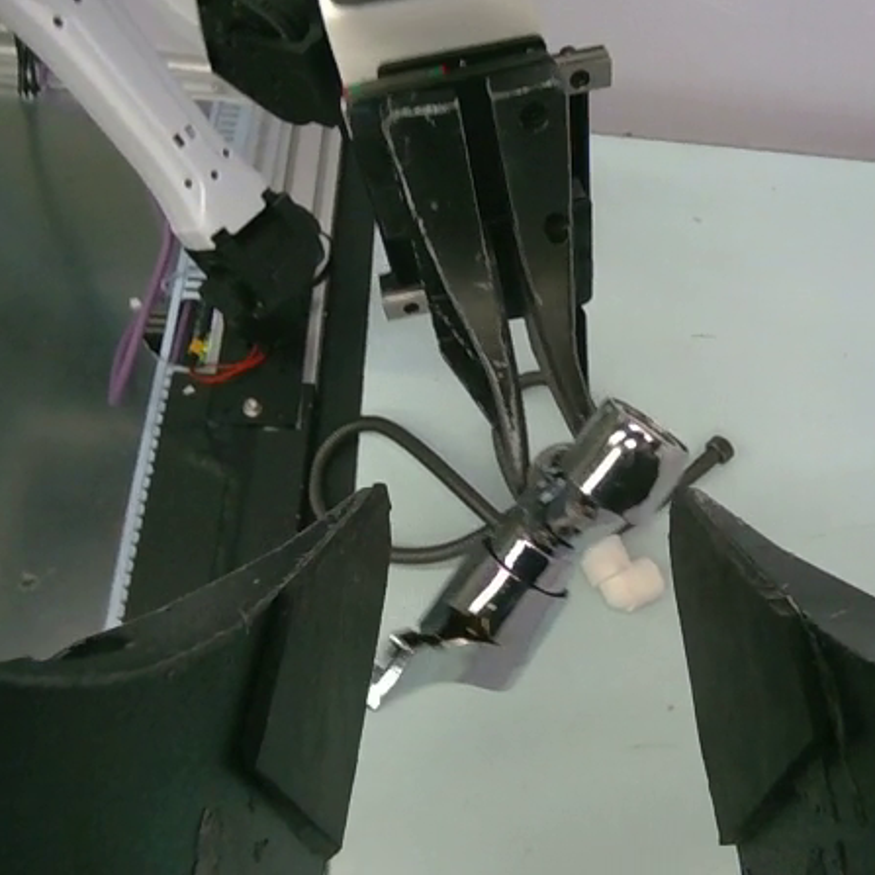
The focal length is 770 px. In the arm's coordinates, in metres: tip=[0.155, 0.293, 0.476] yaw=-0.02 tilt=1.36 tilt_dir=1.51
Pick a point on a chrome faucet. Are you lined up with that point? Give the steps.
Chrome faucet: pixel (596, 486)
Spot straight below the gripper: (506, 555)
Gap right in the picture ~ 0.016 m
Gap up in the picture ~ 0.006 m
Picture right, in the arm's axes = (cos(yaw), sin(yaw)) = (cos(-0.02), sin(-0.02)) = (1.000, -0.020)
Picture up, in the arm's axes = (-sin(yaw), cos(yaw)) = (0.020, 1.000)
Move = gap right * picture right + gap up * picture up = 0.016 * (1.000, -0.020) + 0.006 * (0.020, 1.000) = (0.016, 0.006) m
Target = tip + move = (0.155, 0.293) + (0.016, 0.006) = (0.171, 0.299) m
Length of the move = sqrt(0.016**2 + 0.006**2) = 0.017 m
Lined up (within 0.02 m)? 0.017 < 0.02, so yes
